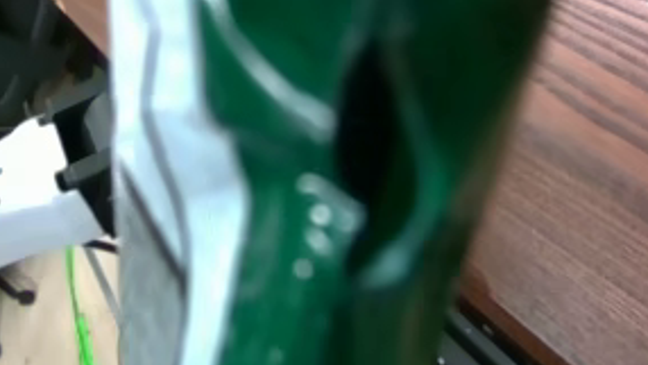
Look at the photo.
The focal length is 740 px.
In this image, the depth of point [556, 273] is roughly 37.8 centimeters.
Behind point [585, 3], at a greater camera distance, sits point [21, 286], by 205.2 centimeters.
From where the picture was taken, point [57, 336] is about 223.2 centimeters away.
